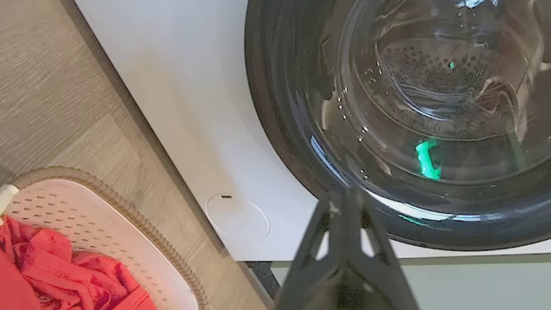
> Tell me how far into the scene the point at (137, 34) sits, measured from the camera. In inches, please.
22.1 inches
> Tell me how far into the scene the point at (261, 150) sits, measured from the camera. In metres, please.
0.600 metres
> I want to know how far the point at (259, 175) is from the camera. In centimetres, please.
63.1 centimetres
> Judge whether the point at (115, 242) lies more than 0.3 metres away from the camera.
Yes
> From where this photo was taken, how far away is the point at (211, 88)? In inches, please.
22.3 inches
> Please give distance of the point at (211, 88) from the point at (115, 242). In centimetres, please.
21.2 centimetres
